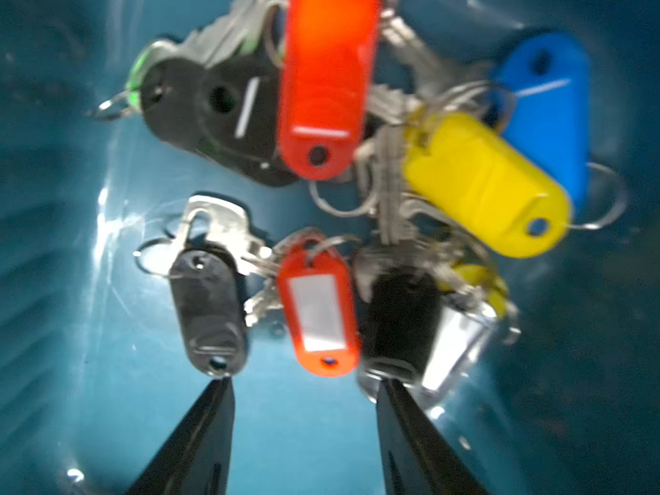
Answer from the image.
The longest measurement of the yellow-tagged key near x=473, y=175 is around 5 centimeters.
